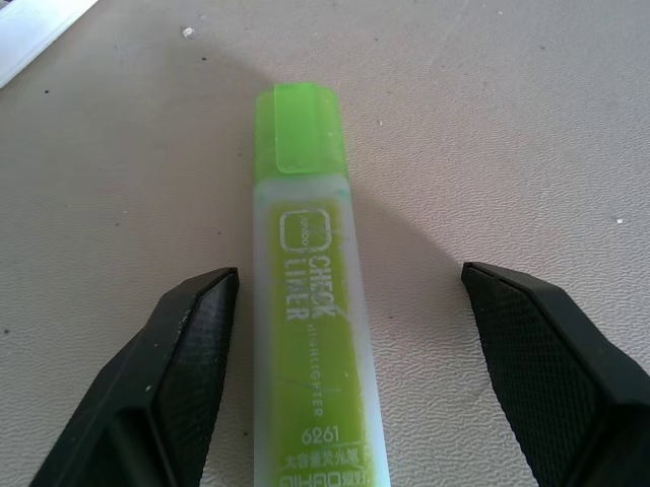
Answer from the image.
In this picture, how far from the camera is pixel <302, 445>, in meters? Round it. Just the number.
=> 0.07
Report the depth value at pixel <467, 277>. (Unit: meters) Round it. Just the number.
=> 0.10
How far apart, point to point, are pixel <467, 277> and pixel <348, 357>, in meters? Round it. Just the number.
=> 0.04
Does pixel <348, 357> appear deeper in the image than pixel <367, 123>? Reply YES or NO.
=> NO
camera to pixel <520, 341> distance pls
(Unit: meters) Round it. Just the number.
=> 0.07
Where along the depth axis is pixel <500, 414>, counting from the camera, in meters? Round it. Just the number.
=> 0.09
